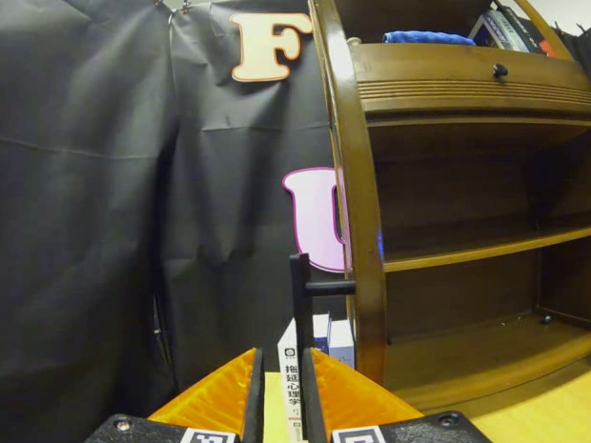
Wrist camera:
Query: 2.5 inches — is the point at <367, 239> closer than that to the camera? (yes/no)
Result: no
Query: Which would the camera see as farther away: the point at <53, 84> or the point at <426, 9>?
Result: the point at <426, 9>
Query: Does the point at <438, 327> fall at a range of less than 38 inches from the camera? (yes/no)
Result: yes
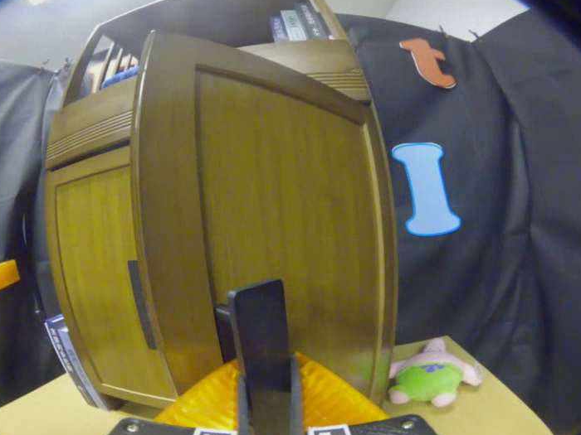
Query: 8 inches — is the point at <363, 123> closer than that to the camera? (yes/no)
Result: no
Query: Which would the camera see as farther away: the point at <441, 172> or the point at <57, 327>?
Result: the point at <441, 172>
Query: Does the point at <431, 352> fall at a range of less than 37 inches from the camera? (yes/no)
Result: yes
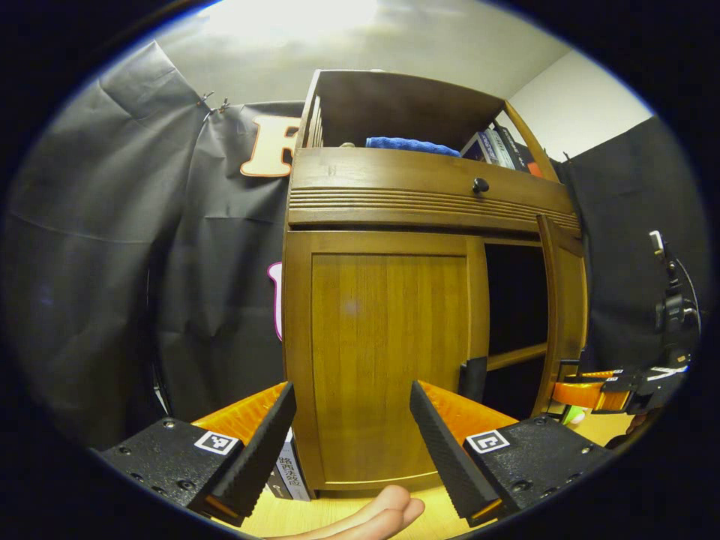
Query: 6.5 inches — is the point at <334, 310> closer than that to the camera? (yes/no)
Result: no
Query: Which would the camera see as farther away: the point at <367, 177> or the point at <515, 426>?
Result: the point at <367, 177>
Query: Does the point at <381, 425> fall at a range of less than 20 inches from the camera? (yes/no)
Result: yes
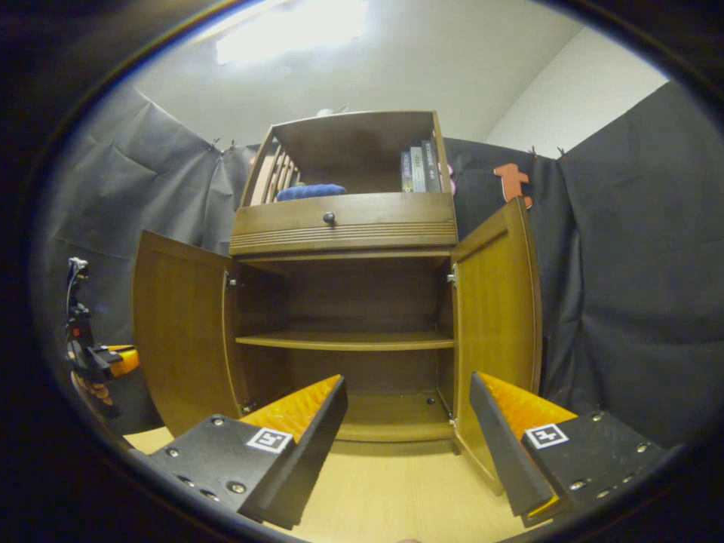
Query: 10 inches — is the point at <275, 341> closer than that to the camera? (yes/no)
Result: no
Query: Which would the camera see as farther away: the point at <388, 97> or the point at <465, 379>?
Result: the point at <388, 97>
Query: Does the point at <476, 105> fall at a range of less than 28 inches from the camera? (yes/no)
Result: no
